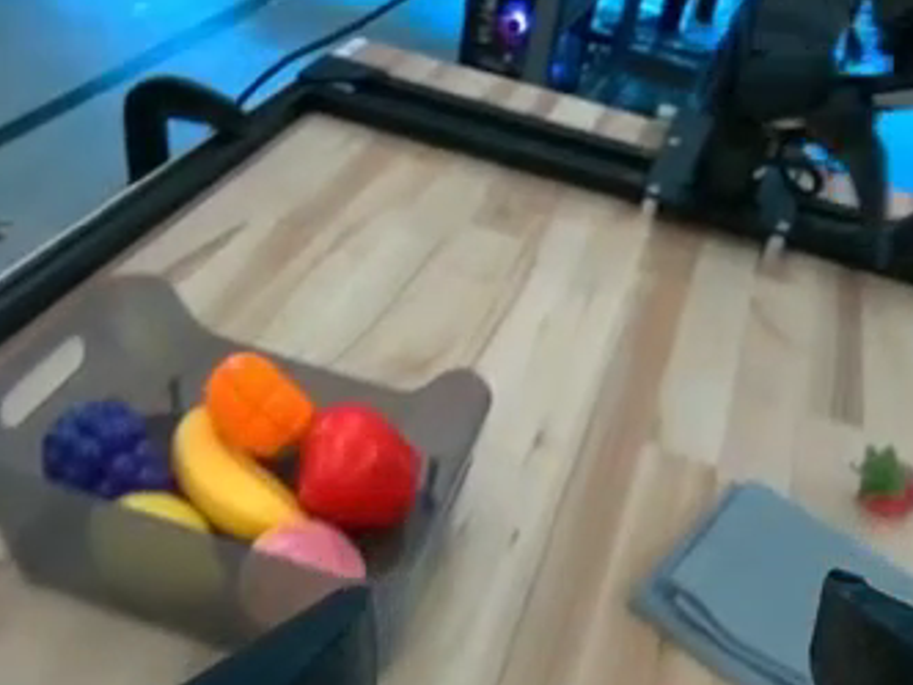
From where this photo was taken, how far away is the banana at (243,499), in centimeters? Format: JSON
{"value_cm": 39.7}
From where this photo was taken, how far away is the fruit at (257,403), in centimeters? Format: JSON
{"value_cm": 41.6}
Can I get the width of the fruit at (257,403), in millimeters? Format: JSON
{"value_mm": 52}
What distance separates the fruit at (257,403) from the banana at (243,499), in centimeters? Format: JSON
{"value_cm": 4.8}
